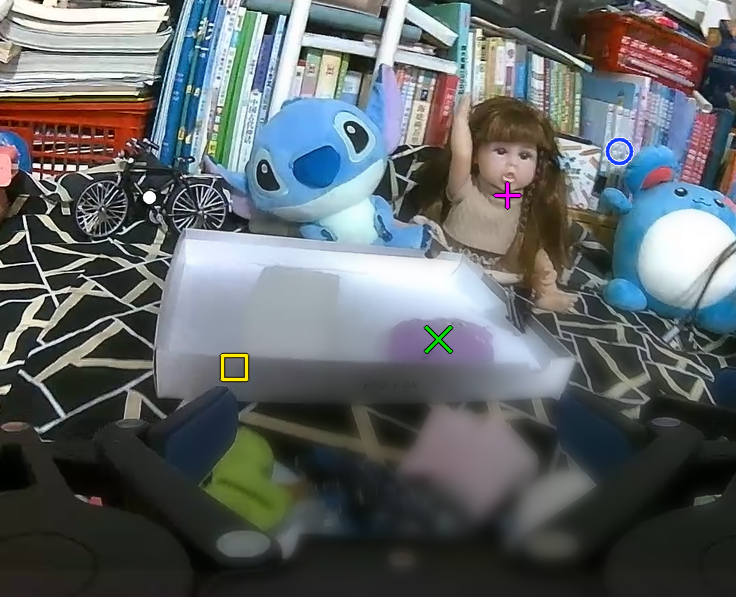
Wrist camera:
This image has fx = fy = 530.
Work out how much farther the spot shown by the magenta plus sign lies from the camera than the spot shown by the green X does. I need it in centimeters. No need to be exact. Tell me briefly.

Around 20 cm, I think.

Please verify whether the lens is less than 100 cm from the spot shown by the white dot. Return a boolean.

True

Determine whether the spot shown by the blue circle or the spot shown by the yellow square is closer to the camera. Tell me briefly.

The spot shown by the yellow square.

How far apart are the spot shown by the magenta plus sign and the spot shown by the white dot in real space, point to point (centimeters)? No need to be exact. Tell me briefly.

40 cm

